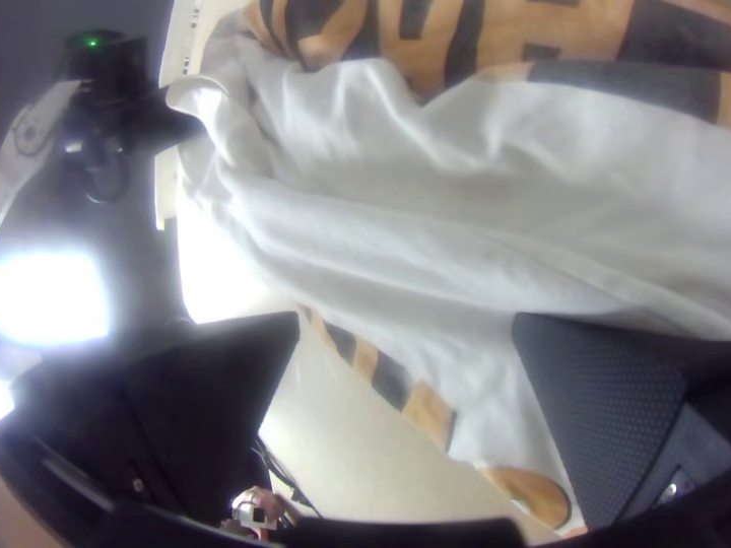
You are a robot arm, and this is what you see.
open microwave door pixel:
Open microwave door not visible
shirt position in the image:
428,193
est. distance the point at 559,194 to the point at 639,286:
31mm
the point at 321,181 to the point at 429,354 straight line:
72mm
